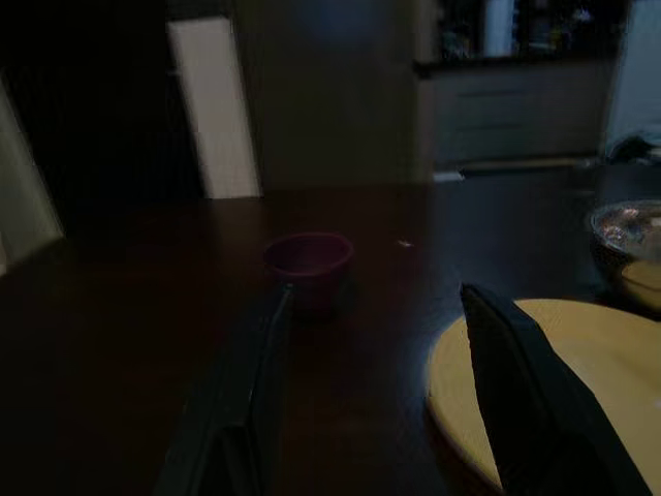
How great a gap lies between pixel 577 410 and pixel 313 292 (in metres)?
0.333

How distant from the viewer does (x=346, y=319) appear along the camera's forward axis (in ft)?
1.350

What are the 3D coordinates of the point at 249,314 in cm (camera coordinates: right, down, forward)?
(-1.8, 1.6, 9.2)

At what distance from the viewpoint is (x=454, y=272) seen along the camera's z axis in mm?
472

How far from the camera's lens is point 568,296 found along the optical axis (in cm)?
40.2

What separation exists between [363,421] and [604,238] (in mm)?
296

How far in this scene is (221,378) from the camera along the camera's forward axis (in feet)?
0.242

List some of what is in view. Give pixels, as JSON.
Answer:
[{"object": "plate", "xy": [588, 383]}]

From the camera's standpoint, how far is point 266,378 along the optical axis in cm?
7.8

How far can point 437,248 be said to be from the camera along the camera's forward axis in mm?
532

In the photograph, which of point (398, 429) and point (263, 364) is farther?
point (398, 429)

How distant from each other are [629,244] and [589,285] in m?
0.056

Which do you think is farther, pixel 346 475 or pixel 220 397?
pixel 346 475

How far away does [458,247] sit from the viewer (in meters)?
0.528

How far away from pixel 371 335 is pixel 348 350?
0.029 m

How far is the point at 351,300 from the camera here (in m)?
0.442

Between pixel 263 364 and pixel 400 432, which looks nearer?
pixel 263 364

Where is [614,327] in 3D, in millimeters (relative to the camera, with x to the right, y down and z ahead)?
(233, 70, 346)
